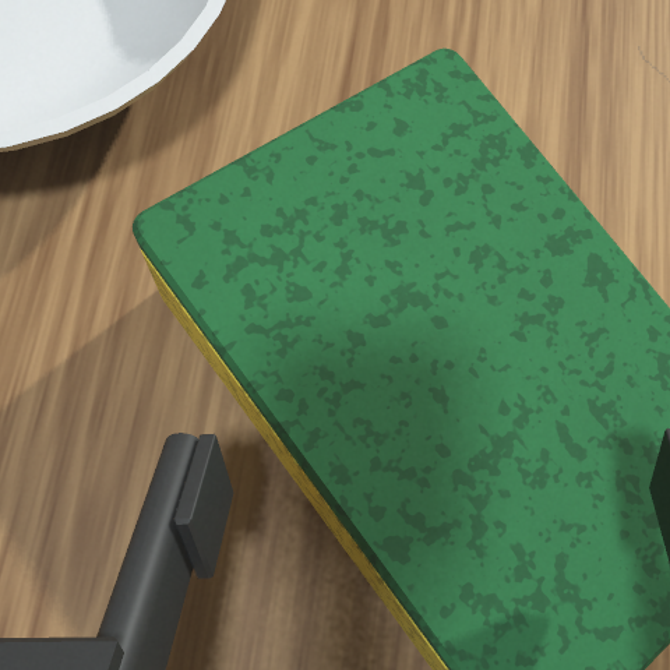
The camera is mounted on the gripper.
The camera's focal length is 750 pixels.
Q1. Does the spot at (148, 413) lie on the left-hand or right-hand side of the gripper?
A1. Left, judging by the image.

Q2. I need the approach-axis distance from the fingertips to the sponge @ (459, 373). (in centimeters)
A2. 2.3 centimeters along the approach axis.

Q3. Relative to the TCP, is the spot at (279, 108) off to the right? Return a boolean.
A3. False

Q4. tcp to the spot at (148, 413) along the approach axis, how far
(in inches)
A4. It's 1.3 inches.

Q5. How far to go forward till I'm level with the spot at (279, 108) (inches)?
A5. 3.9 inches from the fingertips.

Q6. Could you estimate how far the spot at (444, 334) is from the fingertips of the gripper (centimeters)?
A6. My estimate: 2.9 centimeters.

